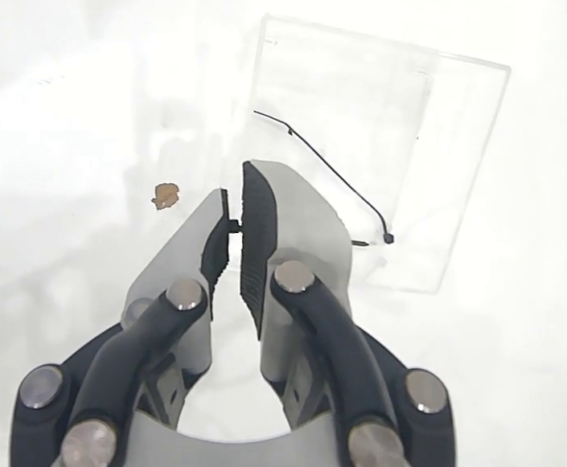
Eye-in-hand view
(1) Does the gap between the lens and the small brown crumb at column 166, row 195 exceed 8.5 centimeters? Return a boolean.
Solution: true
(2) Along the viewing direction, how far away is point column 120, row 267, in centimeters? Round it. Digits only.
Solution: 19
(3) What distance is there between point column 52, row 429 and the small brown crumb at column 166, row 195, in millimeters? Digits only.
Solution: 128
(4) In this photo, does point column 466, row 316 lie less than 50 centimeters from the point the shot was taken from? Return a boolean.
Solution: true
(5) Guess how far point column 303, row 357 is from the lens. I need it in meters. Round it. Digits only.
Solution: 0.08
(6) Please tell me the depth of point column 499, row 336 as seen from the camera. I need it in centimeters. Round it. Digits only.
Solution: 26
